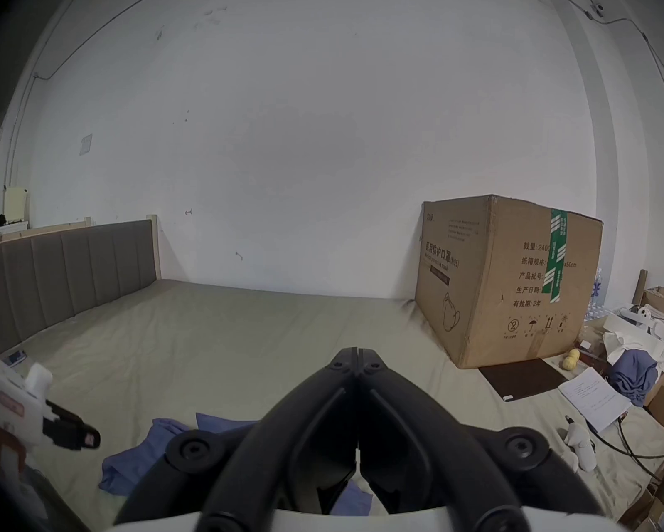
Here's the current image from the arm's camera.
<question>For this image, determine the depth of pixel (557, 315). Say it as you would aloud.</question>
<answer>five hundred ten millimetres</answer>
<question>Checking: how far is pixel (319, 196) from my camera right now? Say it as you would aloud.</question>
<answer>one thousand one hundred three millimetres</answer>
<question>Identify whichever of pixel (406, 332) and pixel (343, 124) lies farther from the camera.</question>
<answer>pixel (343, 124)</answer>
